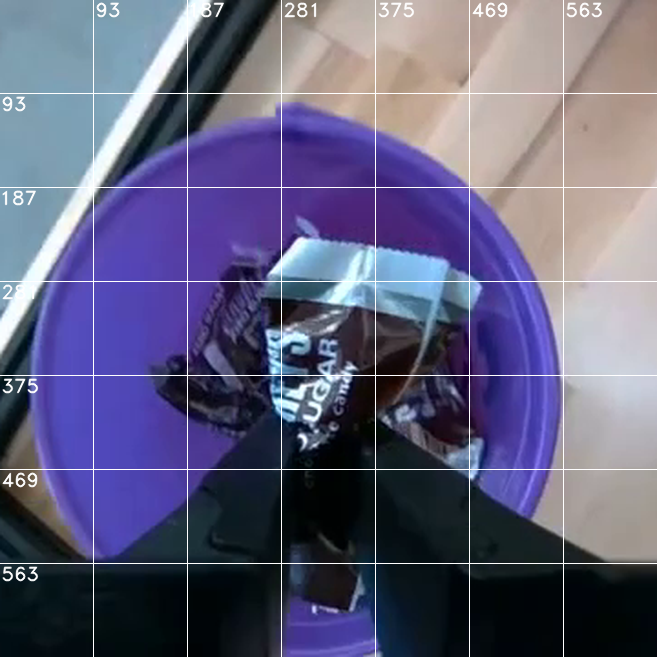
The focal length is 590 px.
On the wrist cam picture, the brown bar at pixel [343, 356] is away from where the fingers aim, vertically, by 2.1 centimetres up.
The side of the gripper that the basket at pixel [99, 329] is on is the left.
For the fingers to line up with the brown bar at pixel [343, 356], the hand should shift 0.2 centimetres right.
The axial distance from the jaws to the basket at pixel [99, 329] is 8.7 centimetres.
